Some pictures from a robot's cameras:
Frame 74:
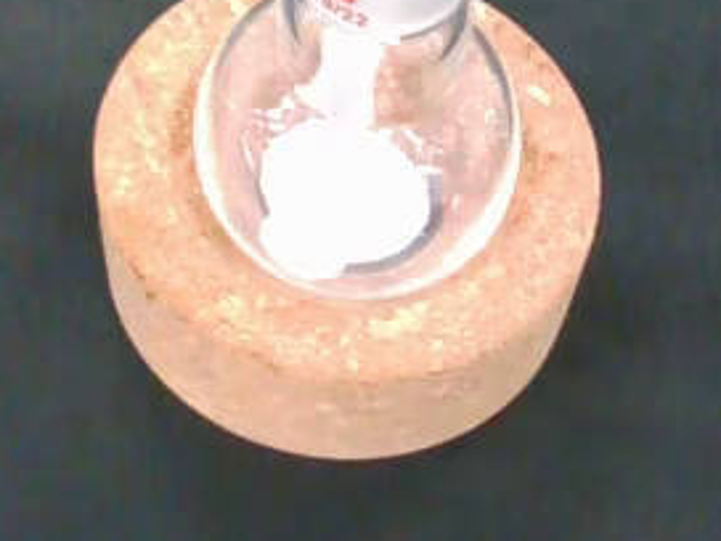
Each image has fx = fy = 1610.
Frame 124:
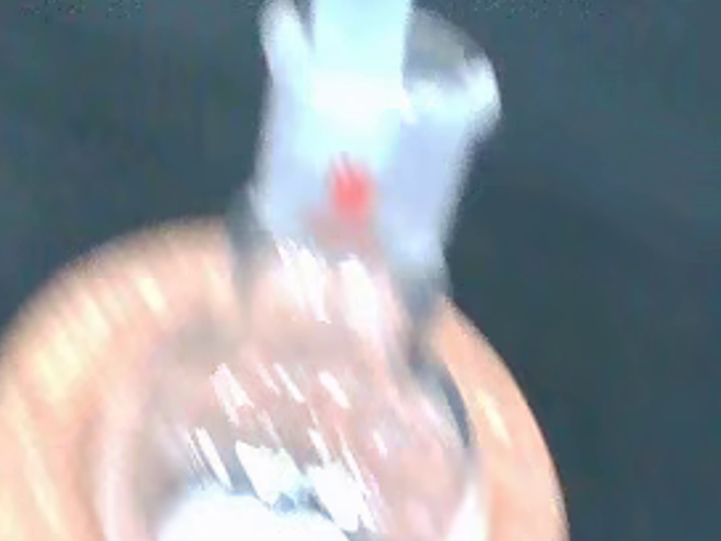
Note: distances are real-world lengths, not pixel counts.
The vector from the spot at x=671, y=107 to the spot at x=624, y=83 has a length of 1.0 centimetres.
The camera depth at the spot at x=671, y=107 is 30.7 centimetres.
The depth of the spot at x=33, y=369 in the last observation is 21.4 centimetres.
